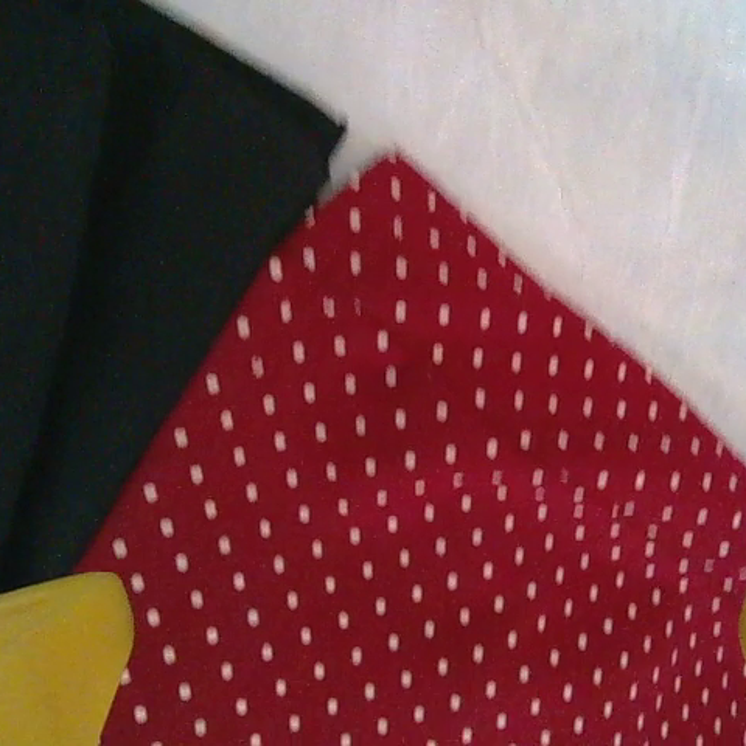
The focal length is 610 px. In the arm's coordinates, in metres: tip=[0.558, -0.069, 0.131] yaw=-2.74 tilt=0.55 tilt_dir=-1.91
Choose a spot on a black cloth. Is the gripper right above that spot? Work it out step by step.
Black cloth: pixel (83, 117)
Where the gripper would land: (314, 481)
Offset right in the image ≈ -0.053 m
Offset up in the image ≈ 0.090 m
Image right, in the arm's axes = (cos(yaw), sin(yaw)) = (cos(-2.74), sin(-2.74)) = (-0.920, -0.391)
Image up, in the arm's axes = (-sin(yaw), cos(yaw)) = (0.391, -0.920)
Move = offset right * image right + offset up * image up = -0.053 * (-0.920, -0.391) + 0.090 * (0.391, -0.920) = (0.084, -0.062) m
Target = tip + move = (0.558, -0.069) + (0.084, -0.062) = (0.642, -0.131) m
Length of the move = sqrt(0.084^2 + (-0.062)^2) = 0.104 m
Lined up (within 0.02 m)? 0.104 >= 0.02, so no
